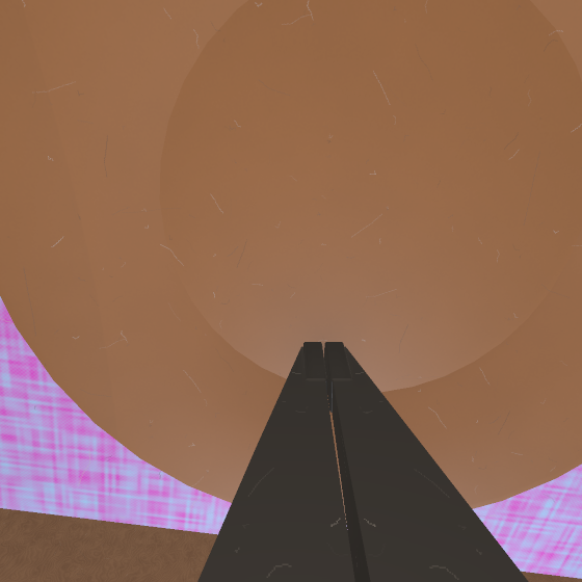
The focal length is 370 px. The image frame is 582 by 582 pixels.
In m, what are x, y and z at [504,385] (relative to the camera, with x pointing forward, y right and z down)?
(0.150, 0.086, 0.038)

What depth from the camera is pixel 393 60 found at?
11.6 centimetres

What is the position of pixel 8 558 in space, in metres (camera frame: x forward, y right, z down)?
(0.467, -0.355, 0.336)

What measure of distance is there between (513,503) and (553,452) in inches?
2.02

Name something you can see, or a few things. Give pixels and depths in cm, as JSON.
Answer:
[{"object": "plate", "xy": [300, 219], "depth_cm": 13.3}]

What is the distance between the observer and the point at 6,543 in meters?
0.484

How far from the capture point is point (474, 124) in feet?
0.400

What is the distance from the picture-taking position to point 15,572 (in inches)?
17.89

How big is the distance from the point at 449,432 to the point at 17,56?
0.646 feet

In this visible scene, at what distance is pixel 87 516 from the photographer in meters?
0.187

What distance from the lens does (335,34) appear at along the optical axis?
114mm

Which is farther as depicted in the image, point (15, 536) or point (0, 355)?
point (15, 536)

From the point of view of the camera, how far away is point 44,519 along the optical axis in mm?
520

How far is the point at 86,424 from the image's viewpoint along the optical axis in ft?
0.551

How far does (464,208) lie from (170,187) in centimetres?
10.3
